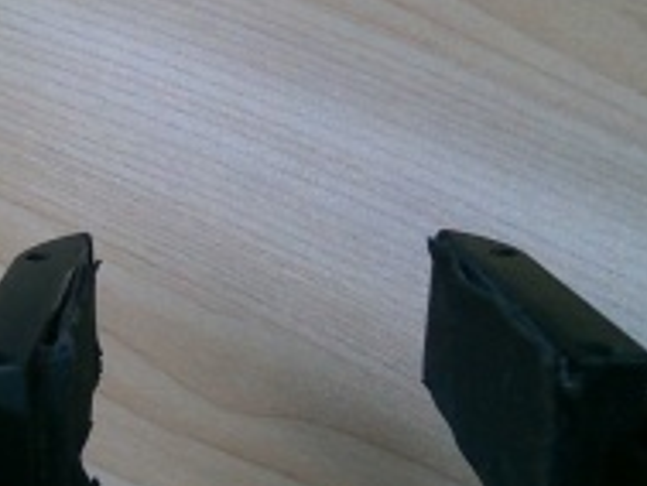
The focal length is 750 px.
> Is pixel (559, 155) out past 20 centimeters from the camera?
no
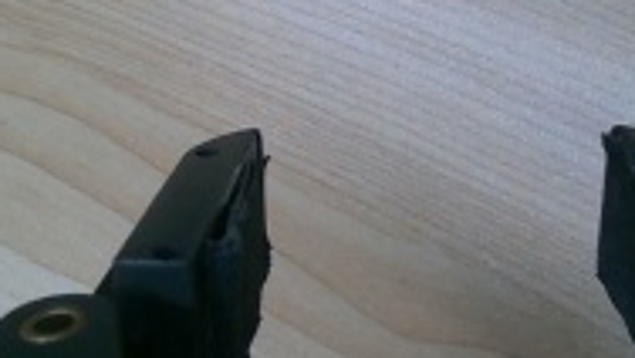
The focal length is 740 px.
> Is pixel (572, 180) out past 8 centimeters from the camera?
yes
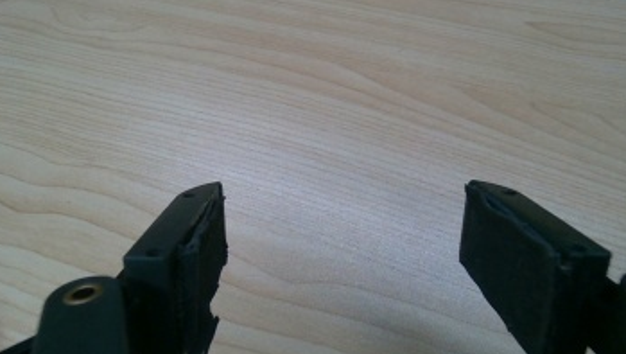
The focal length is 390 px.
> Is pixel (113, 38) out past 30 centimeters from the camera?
no
